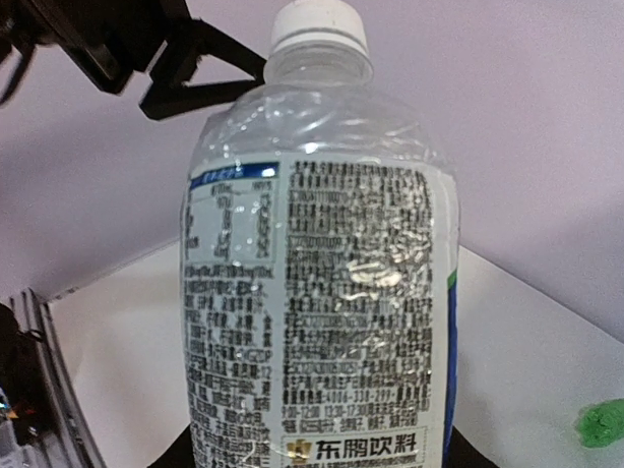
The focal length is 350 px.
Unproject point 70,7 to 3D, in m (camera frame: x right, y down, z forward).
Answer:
(-0.095, -0.088, 0.093)

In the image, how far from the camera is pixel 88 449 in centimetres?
30.8

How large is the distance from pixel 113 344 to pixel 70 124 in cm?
35.5

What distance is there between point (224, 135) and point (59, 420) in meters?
0.490

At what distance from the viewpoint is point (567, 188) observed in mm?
463

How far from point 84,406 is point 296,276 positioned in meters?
0.480

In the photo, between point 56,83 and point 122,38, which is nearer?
point 122,38

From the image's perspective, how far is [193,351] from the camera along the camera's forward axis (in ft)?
0.183

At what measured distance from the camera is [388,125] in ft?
0.202

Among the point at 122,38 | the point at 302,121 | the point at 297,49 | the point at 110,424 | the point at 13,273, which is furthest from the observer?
the point at 13,273

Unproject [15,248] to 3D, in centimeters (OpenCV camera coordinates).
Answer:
(-52.9, 2.8, 46.2)

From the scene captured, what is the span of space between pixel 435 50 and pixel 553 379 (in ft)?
1.933

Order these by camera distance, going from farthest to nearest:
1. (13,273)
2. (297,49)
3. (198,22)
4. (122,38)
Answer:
(13,273), (198,22), (122,38), (297,49)

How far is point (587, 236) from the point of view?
0.458m

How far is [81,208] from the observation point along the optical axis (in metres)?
0.528

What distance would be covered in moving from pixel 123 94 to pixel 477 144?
2.051ft

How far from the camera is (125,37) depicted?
0.466 ft

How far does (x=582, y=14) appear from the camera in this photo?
33.2cm

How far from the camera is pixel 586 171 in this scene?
0.427m

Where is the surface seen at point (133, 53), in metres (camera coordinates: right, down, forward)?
(-0.098, -0.099, 0.155)

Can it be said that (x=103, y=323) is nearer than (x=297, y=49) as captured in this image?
No

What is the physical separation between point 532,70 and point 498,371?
1.533 feet
